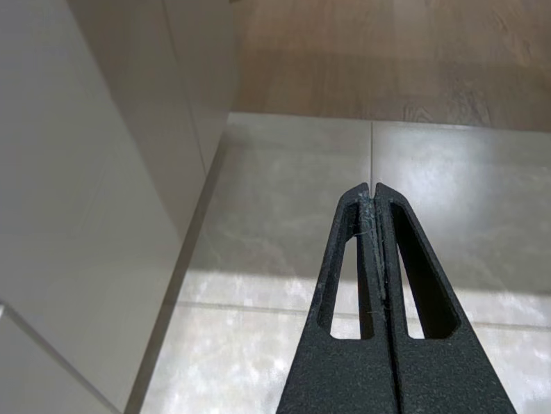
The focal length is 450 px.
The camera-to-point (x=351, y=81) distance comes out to 1.41 metres.
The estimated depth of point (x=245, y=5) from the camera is 1.81 metres.
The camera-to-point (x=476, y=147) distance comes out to 1.17 metres.
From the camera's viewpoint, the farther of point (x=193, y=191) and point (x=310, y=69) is point (x=310, y=69).
